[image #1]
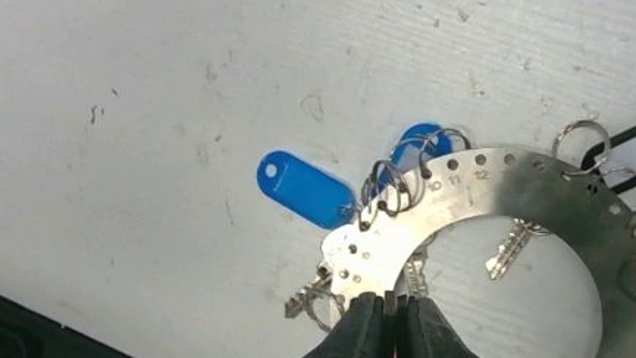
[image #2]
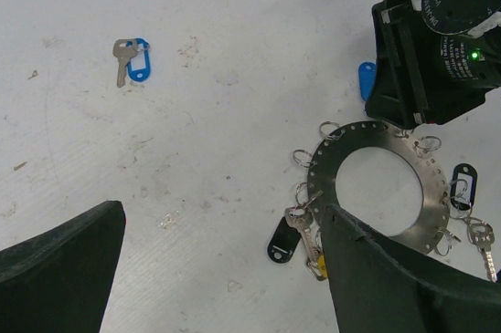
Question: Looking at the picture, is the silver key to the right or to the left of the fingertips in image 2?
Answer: left

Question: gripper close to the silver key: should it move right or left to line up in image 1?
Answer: right

